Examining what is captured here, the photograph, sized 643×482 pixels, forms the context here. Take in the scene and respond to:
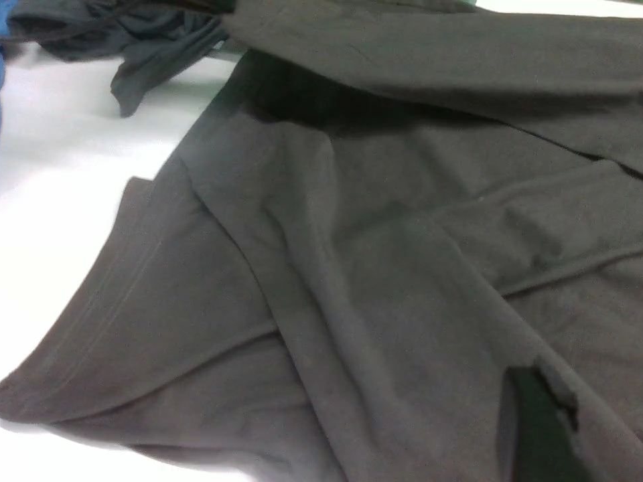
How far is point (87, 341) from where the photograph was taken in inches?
18.73

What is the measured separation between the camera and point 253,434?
0.399m

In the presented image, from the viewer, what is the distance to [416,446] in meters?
0.363

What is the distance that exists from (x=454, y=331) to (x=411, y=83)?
214mm

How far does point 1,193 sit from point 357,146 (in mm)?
340

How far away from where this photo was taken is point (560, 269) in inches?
15.26

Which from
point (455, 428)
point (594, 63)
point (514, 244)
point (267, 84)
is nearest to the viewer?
point (455, 428)

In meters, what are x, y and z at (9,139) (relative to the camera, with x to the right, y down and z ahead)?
(-0.305, -0.099, 0.629)

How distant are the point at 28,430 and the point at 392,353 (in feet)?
0.889

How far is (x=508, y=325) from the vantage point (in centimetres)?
38.1

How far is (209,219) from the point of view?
0.500 meters

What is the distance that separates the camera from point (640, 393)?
0.342m

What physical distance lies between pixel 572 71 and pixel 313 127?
0.698ft

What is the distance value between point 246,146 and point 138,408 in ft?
0.740

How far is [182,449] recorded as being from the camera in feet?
1.350

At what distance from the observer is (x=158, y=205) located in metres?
0.520

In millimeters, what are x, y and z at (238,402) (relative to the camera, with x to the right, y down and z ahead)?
(-55, 108, 414)

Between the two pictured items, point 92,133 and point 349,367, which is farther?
point 92,133

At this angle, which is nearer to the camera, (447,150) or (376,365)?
(376,365)

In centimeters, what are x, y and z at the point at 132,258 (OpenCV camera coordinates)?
(-15.0, 1.4, 50.1)

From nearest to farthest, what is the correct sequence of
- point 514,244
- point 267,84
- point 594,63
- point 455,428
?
point 455,428, point 514,244, point 594,63, point 267,84

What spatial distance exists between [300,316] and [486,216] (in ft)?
0.492

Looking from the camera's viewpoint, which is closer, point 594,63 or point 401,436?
point 401,436
